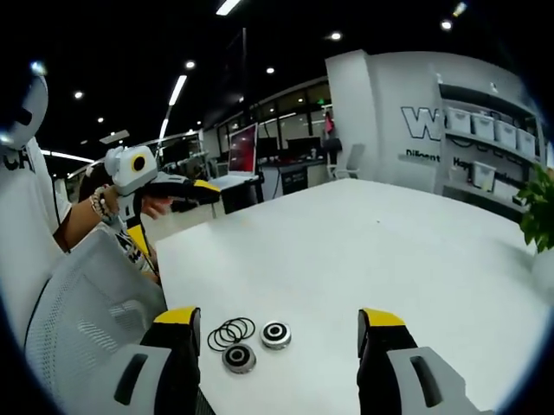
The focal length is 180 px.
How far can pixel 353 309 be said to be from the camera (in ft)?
0.805

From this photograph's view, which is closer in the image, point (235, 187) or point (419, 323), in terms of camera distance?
point (419, 323)

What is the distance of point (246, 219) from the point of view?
62.5cm

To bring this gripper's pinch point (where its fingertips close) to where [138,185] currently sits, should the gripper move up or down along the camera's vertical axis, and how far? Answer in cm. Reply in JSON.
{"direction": "up", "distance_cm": 11.5}

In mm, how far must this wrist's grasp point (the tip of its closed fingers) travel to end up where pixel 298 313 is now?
156

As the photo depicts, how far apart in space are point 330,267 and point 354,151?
84.70 inches

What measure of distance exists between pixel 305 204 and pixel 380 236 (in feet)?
1.102

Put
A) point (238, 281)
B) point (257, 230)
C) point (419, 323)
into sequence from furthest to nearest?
point (257, 230)
point (238, 281)
point (419, 323)

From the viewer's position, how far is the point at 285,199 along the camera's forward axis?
2.615 feet

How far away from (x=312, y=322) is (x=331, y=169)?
2438 millimetres

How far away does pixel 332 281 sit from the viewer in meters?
0.311

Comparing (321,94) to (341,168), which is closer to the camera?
(341,168)

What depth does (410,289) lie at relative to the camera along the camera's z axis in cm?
25.1

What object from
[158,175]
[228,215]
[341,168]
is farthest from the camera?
[341,168]

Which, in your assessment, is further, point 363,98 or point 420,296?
point 363,98

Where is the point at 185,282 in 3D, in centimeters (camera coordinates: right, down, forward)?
(-19.9, 13.4, 33.5)

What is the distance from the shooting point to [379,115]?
63.24 inches

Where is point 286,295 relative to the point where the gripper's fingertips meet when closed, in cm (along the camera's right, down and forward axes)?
(0.8, 6.9, 16.9)

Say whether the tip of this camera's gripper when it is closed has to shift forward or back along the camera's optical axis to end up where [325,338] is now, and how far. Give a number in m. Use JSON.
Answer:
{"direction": "forward", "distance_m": 0.081}

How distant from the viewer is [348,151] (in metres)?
2.159

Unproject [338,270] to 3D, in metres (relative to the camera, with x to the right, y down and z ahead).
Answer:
(0.116, 0.101, 0.338)

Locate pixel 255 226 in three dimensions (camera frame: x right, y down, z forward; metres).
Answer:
(-0.073, 0.025, 0.559)

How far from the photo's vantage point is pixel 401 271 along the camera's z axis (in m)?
0.299

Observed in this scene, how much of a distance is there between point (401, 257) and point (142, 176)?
20.55 inches

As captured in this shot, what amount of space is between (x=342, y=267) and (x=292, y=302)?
5.12 inches

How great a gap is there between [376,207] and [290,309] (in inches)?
20.61

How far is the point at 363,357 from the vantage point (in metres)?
0.089
